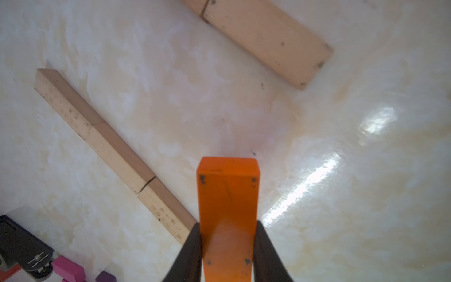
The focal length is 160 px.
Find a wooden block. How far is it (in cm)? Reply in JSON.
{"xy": [52, 86], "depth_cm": 15.7}
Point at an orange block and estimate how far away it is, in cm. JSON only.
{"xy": [227, 176], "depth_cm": 7.3}
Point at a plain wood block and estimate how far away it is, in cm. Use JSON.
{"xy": [104, 140], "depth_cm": 15.7}
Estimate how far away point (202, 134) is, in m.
0.140
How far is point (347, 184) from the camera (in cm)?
11.7
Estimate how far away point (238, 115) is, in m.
0.125
